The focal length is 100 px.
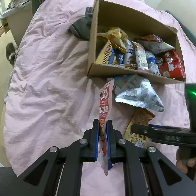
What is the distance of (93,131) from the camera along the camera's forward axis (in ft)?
0.296

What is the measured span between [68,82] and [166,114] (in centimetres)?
28.7

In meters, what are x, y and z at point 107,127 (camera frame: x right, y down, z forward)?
(0.009, 0.029, 0.095)

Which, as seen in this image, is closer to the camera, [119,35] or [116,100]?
[116,100]

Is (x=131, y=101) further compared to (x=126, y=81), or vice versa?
(x=126, y=81)

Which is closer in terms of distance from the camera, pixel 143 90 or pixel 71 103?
pixel 143 90

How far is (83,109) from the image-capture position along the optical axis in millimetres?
195

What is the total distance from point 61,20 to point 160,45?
0.372 m

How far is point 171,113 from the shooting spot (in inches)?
9.49

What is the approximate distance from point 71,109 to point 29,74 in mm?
150

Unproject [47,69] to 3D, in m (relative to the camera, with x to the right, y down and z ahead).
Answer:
(-0.122, -0.069, 0.206)

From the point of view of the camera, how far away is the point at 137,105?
158 millimetres

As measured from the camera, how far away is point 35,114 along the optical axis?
0.550 ft

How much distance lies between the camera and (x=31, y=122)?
0.157m

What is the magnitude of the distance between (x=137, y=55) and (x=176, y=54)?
15.8 cm

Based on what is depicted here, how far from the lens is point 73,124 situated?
18.3cm

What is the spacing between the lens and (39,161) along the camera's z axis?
5.0 cm
